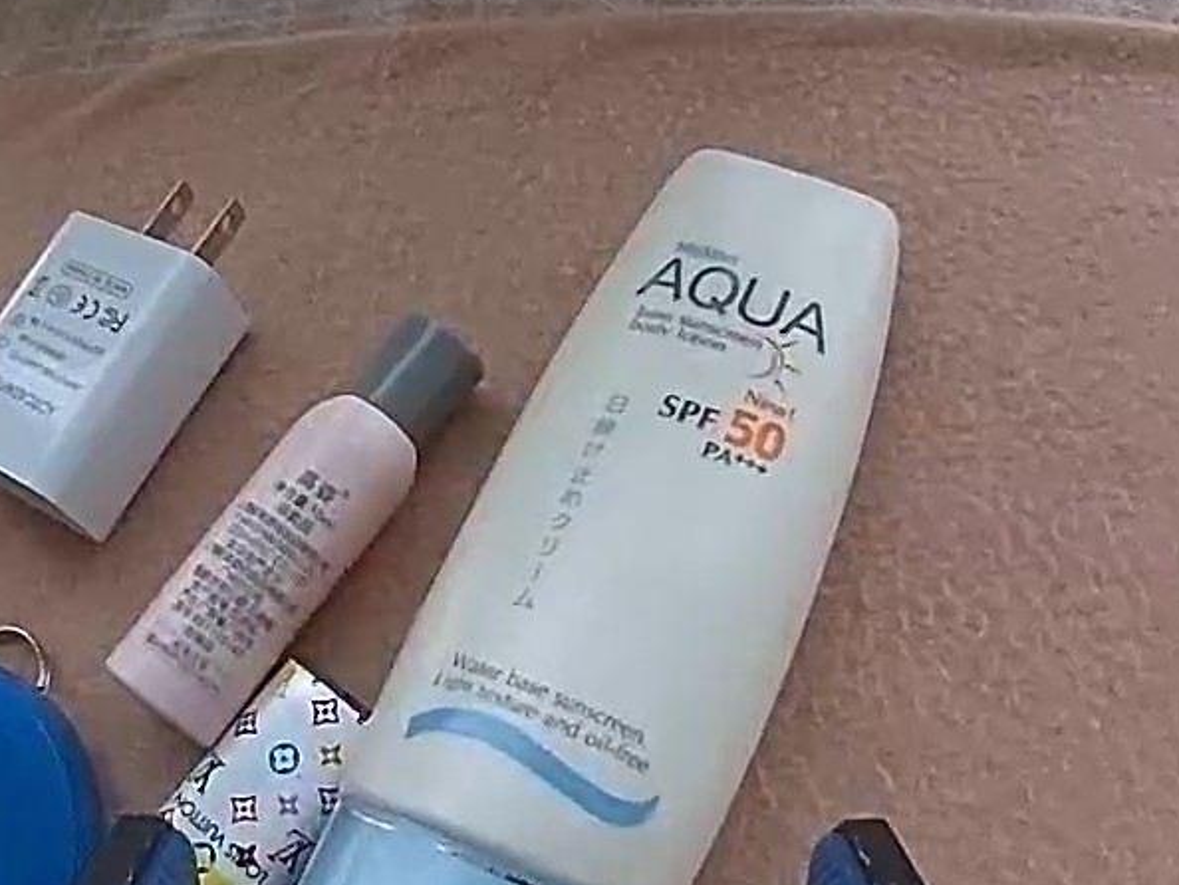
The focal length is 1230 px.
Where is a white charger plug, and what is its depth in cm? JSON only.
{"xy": [94, 378], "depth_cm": 18.5}
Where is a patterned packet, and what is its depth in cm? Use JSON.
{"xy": [266, 802], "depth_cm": 16.4}
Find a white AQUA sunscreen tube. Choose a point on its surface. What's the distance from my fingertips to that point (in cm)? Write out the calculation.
Where the fingertips would meet: pixel (508, 862), depth ~ 12.9 cm
White AQUA sunscreen tube: pixel (610, 576), depth ~ 14.9 cm
Ahead = object depth - fingertip depth = 14.9 - 12.9 = 2.0 cm
Right of the fingertips ~ 1.3 cm
Down from the fingertips ~ -3.0 cm
Distance = sqrt(ahead**2 + right**2 + down**2) = sqrt(2.0**2 + 1.3**2 + (-3.0)**2) = 3.8 cm
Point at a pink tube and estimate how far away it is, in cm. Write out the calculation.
Location: (292, 522)
Edge pixels: (154, 711), (448, 328)
Span in the image = sqrt((448 - 154)**2 + (711 - 328)**2) = 483 px
Real span ~ 7.1 cm
Depth = focal length * real span / span in the image = 1230 * 7.1 / 483 = 18.1 cm
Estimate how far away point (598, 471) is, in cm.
15.6
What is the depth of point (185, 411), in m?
0.200
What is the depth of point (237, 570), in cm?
16.9
